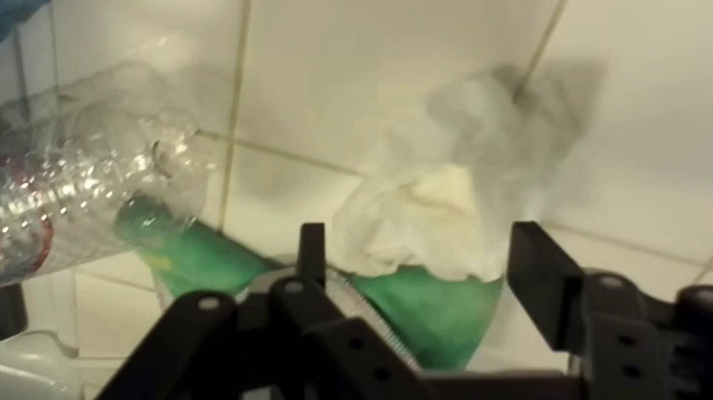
Input: depth check: pixel (341, 253) vs pixel (53, 363), which is farther
Output: pixel (53, 363)
Input: depth check: pixel (543, 6) vs pixel (329, 103), which is farther
Output: pixel (329, 103)
Input: So how far away from us is the tissue near (394, 232) in this picture? Measure in centimeters. Leave out the unit.
Output: 24.5
Input: From the camera, how far is pixel (702, 210)? Measure in centimeters. Leave out the unit.
Output: 23.7
Input: What distance separates the tissue near (394, 232) from pixel (543, 6)? Measure in centimeters. Leave out the unit.
Output: 10.9
